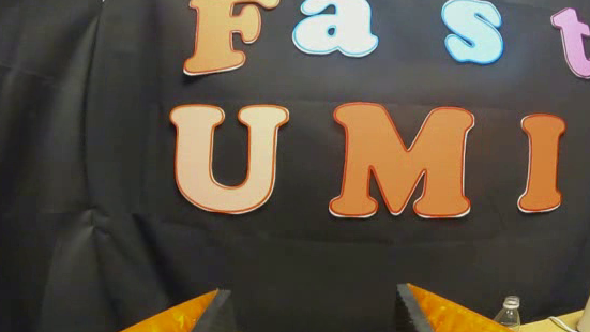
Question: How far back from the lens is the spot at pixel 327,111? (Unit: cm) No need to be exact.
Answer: 77cm.

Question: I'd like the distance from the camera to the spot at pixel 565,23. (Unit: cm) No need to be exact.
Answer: 64cm.

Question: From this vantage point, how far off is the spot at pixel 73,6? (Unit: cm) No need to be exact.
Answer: 71cm.

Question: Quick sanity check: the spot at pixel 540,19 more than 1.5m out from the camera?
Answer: Nope.

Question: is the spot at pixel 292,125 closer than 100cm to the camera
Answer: Yep.

